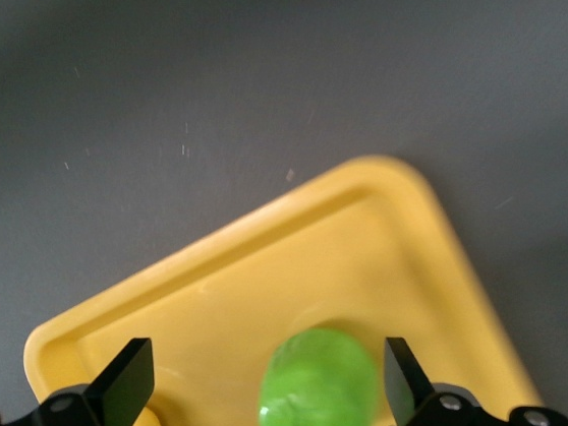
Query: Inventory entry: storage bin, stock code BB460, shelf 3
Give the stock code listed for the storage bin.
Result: BB460
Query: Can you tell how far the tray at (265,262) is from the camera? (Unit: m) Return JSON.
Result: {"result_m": 0.273}
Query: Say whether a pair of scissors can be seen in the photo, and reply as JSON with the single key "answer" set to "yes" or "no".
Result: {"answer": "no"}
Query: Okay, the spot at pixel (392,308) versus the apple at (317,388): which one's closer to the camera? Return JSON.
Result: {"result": "apple at (317,388)"}
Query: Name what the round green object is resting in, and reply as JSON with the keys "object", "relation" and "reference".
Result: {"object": "round green object", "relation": "in", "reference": "yellow tray"}
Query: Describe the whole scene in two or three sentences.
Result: A yellow tray with rounded corners lies on a dark grey surface that has a few light marks on it. A shiny, rounded green object sits in the tray, and part of a small yellow object shows near the bottom left. Two black gripper fingers reach in from the bottom edge of the view.
